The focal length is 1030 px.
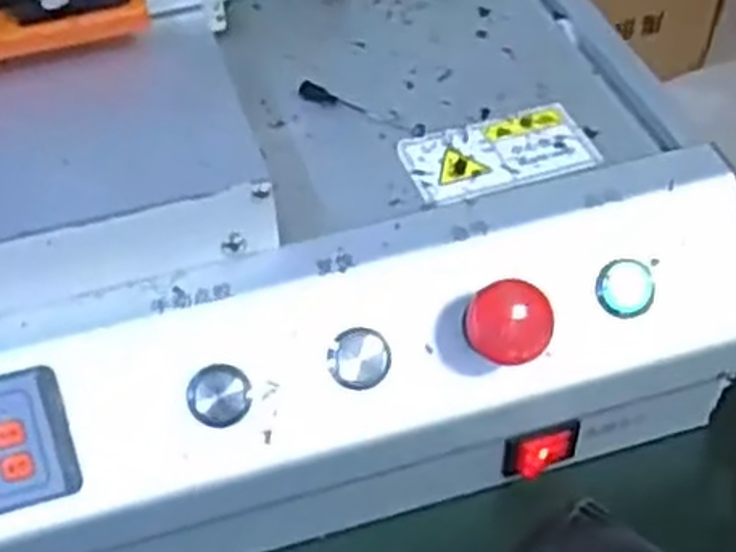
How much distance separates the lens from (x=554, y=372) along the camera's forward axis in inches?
14.36

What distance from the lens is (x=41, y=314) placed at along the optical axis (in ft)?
1.12

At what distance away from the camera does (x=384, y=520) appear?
1.392 feet

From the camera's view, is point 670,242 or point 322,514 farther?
point 322,514

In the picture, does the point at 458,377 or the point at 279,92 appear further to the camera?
the point at 279,92

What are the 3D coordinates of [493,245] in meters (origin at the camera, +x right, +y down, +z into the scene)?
(0.044, -0.010, 0.367)

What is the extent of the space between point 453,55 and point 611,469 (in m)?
0.19

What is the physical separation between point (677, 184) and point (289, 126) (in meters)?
0.15

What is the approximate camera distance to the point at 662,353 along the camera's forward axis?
14.68 inches

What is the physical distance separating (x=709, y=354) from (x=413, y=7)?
0.661ft

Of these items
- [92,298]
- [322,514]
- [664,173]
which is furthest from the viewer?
[322,514]

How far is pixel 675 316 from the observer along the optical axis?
1.228 ft

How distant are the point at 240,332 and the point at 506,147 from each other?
5.01 inches

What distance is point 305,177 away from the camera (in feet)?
1.27

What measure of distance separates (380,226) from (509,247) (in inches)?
1.81

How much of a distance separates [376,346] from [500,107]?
0.397ft

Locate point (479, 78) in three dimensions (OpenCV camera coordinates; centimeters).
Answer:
(4.5, -8.0, 43.2)

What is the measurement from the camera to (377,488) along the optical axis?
429 mm

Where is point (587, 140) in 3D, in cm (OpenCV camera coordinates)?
(8.3, -5.1, 39.8)

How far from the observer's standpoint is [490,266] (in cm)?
36.5

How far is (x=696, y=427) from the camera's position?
0.44 metres

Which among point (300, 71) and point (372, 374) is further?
point (300, 71)

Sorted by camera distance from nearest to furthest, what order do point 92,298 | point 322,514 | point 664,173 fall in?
point 92,298
point 664,173
point 322,514
